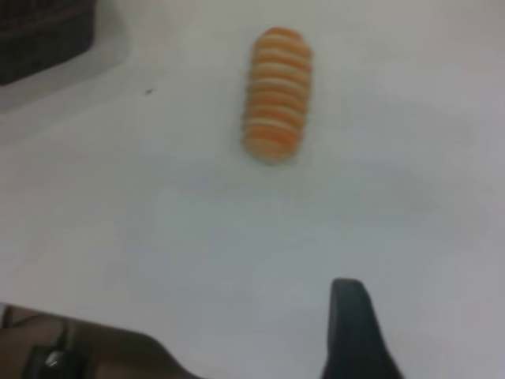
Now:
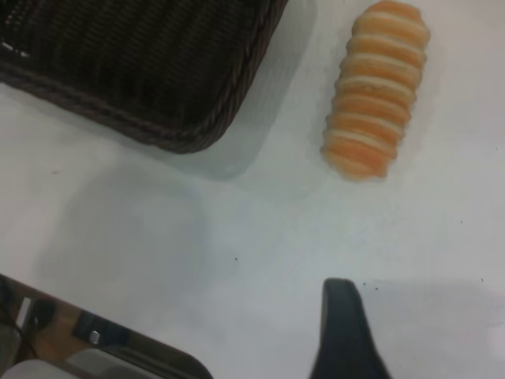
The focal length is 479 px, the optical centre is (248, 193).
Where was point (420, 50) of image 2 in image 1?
[307, 60]
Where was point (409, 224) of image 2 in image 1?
[319, 193]
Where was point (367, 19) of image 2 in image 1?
[264, 39]
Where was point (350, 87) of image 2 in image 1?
[258, 87]
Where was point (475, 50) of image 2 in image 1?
[349, 63]
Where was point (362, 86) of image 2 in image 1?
[267, 85]
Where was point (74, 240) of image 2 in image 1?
[16, 246]
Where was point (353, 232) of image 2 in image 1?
[275, 205]
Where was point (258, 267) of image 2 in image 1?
[197, 245]
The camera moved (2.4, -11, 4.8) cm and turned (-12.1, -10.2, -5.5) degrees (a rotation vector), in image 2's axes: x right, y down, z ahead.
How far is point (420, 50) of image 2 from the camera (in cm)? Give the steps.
In image 1: (307, 60)
Lens distortion: small
Without the rotation = (307, 60) rotated by (12.1, 10.2, 5.5) degrees = (426, -55)
Disparity in y = -55 − 50 = -105 px
Pixels from centre = -55 − 193 = -248 px
Depth = (focal length × move down − pixels from centre × move ahead) / disparity = (479 × (-11) − (-248) × 4.8) / (-105) = (-5269 − (-1190.4)) / (-105) = -4078.6 / (-105) = 38.8 cm
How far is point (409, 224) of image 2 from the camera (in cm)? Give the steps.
In image 1: (319, 193)
Lens distortion: small
Without the rotation = (319, 193) rotated by (12.1, 10.2, 5.5) degrees = (417, 100)
Disparity in y = 100 − 224 = -124 px
Pixels from centre = 100 − 193 = -93 px
Depth = (focal length × move down − pixels from centre × move ahead) / disparity = (479 × (-11) − (-93) × 4.8) / (-124) = (-5269 − (-446.4)) / (-124) = -4822.6 / (-124) = 38.9 cm
